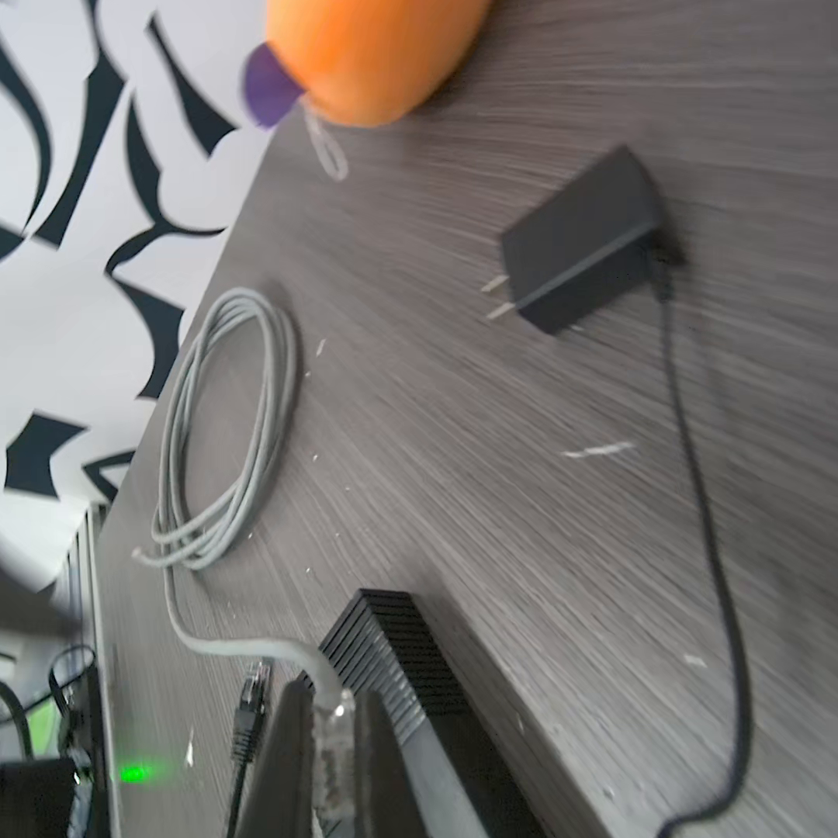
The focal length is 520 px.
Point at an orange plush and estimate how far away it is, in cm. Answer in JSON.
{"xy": [371, 14], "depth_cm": 23.1}
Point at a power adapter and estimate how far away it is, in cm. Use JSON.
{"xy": [583, 247], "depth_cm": 16.8}
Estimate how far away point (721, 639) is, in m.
0.13
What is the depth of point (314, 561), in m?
0.27
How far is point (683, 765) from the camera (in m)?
0.13
